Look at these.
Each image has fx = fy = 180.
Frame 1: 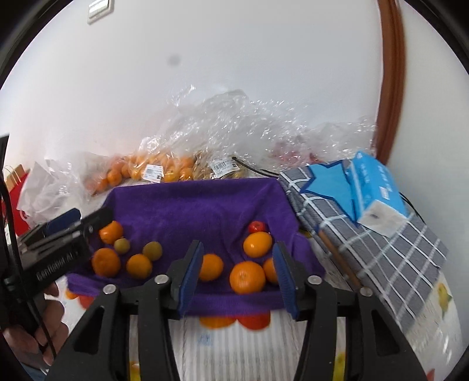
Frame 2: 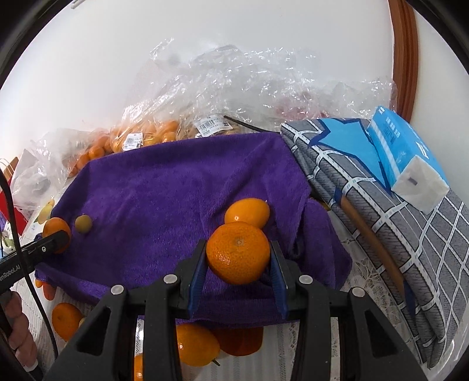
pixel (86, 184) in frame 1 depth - 12 in
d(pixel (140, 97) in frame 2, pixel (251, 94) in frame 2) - 10 in
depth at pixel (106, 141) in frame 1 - 16 in
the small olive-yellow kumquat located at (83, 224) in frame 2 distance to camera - 6 in
